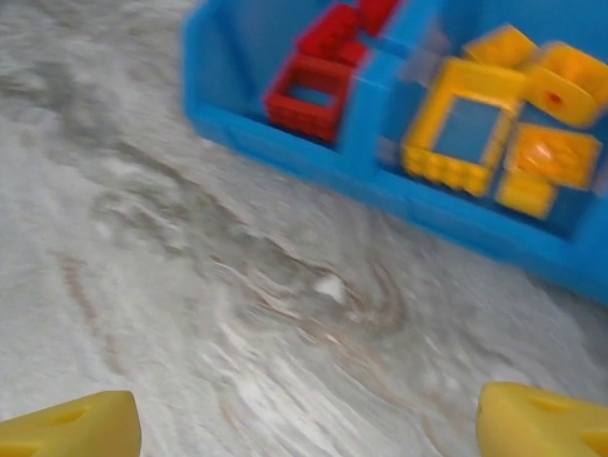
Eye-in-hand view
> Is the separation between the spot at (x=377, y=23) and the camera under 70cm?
Yes
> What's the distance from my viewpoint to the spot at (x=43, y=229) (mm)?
421mm
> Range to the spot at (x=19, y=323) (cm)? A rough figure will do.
38cm
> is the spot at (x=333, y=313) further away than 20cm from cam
Yes
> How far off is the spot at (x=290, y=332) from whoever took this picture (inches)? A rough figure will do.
14in
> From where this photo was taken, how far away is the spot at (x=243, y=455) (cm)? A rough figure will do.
32cm
